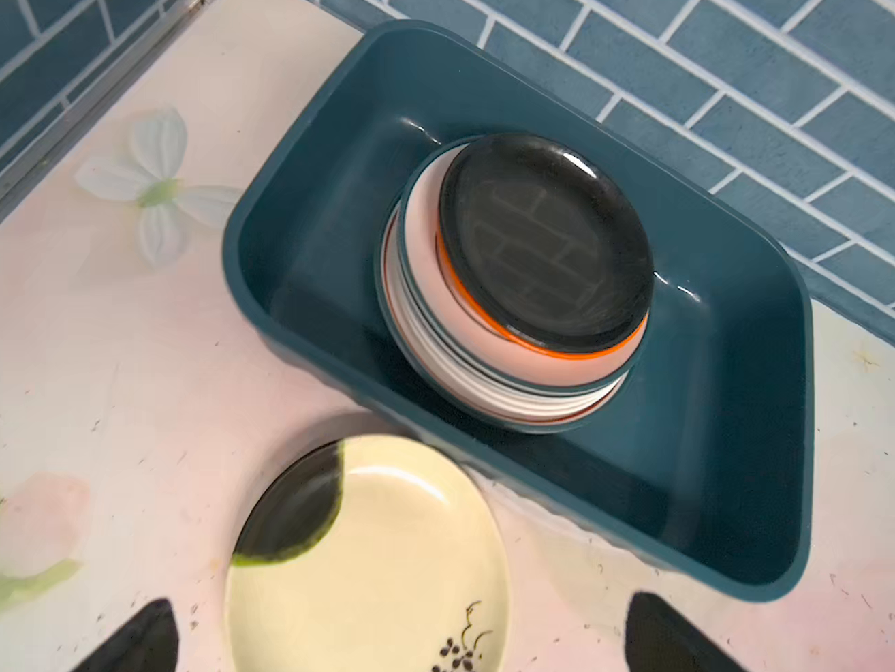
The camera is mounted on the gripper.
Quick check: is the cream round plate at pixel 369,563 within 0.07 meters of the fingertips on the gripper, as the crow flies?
no
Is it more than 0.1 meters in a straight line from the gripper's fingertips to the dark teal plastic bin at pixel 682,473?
yes
